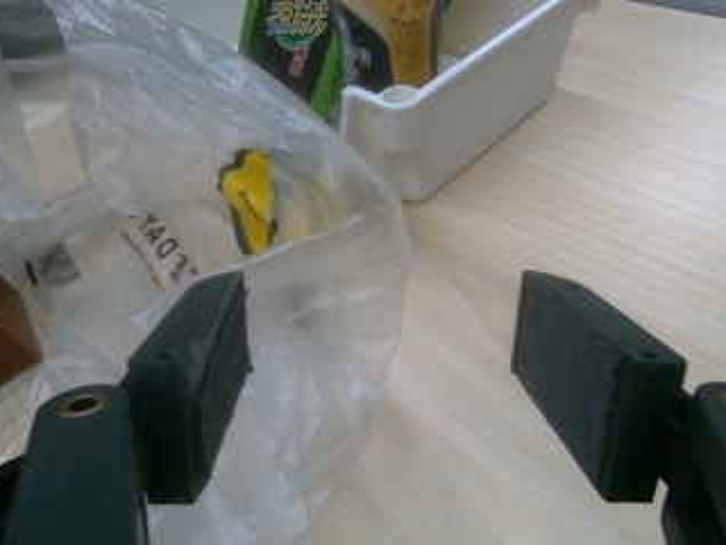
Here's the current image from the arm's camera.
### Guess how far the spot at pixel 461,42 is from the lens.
383 mm or so.

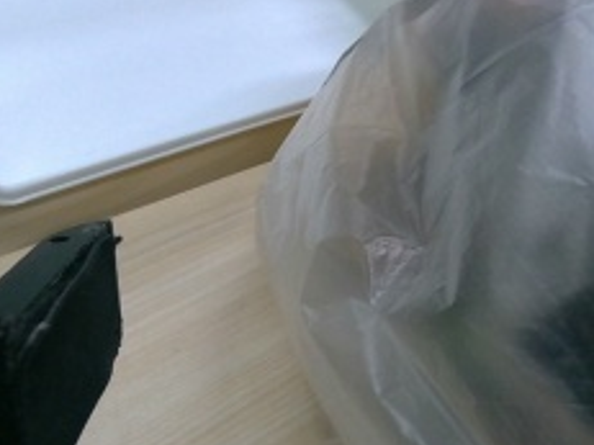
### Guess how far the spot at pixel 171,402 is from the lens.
191 mm or so.

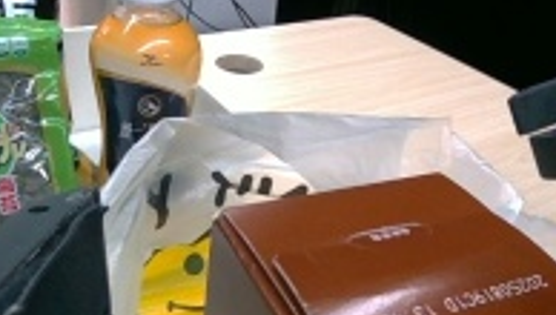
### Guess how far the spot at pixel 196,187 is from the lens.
219 mm or so.

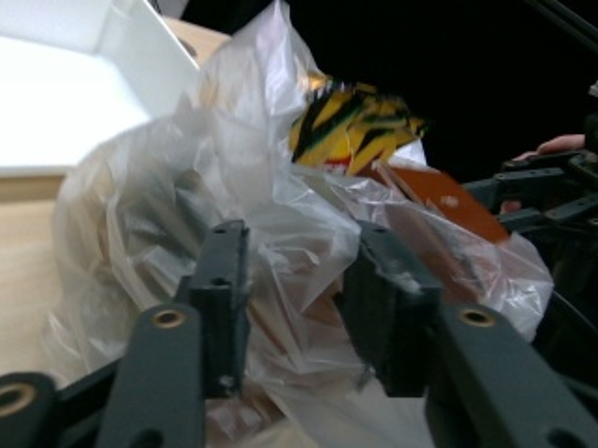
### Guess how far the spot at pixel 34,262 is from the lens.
233 mm or so.

